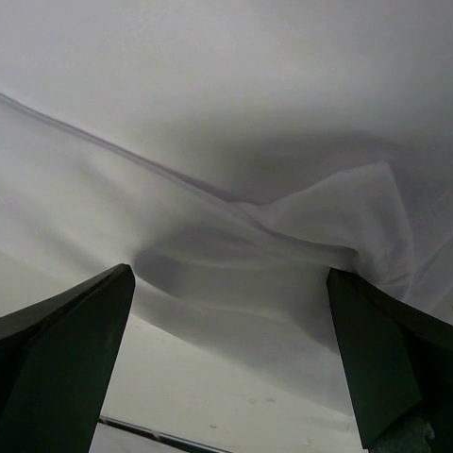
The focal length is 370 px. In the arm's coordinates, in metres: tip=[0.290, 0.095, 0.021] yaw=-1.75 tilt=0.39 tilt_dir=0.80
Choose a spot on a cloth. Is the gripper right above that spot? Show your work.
Cloth: pixel (230, 148)
Spot straight below the gripper: (238, 259)
Error right in the image ~ -0.003 m
Error up in the image ~ 0.049 m
Image right, in the arm's axes = (cos(yaw), sin(yaw)) = (cos(-1.75), sin(-1.75)) = (-0.178, -0.984)
Image up, in the arm's axes = (-sin(yaw), cos(yaw)) = (0.984, -0.178)
Move = error right * image right + error up * image up = -0.003 * (-0.178, -0.984) + 0.049 * (0.984, -0.178) = (0.049, -0.006) m
New position = tip + move = (0.290, 0.095) + (0.049, -0.006) = (0.339, 0.089) m
Length of the move = sqrt(0.049**2 + (-0.006)**2) = 0.049 m
Lined up (within 0.02 m)? 0.049 >= 0.02, so no
